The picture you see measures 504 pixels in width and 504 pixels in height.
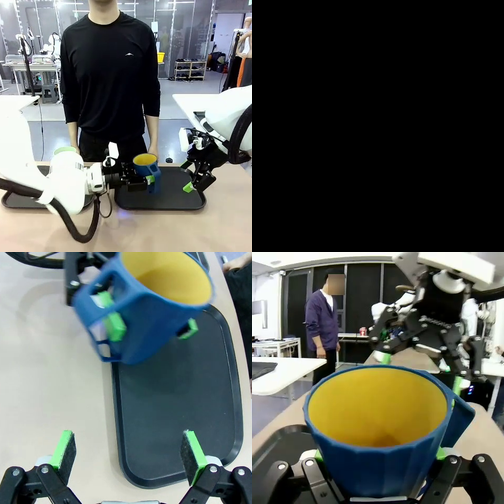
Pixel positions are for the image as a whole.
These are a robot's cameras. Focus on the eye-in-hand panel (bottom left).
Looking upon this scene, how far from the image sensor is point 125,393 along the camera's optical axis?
30.5 cm

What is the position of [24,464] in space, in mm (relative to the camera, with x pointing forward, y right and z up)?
(250, -163, -137)

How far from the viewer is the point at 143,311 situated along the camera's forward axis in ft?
0.395

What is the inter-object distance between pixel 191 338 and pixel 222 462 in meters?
0.260

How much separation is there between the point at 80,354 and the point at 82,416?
100 mm

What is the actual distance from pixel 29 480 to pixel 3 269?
41.0 centimetres

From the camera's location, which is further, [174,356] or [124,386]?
[174,356]

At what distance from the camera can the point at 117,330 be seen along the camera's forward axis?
0.142 m

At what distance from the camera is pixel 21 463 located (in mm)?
250

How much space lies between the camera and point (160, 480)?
0.949 feet

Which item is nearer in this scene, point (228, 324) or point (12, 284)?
point (12, 284)

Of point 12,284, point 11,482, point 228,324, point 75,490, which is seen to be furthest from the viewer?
point 228,324

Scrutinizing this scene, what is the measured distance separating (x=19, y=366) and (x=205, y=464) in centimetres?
29.4

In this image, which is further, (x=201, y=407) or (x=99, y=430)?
(x=201, y=407)

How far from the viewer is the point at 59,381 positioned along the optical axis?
0.287 m

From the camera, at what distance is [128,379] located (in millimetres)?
310

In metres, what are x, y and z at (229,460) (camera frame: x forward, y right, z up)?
(0.320, 0.212, -0.168)

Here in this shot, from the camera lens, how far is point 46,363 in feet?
0.940

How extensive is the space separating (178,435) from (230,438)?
0.132 meters

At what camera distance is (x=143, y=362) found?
0.321m

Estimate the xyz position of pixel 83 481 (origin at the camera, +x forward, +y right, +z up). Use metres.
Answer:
(0.268, -0.069, -0.166)

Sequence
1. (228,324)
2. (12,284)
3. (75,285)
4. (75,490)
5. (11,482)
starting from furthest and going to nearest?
(228,324) > (12,284) > (75,490) > (75,285) > (11,482)

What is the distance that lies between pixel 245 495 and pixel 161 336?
13.1 cm
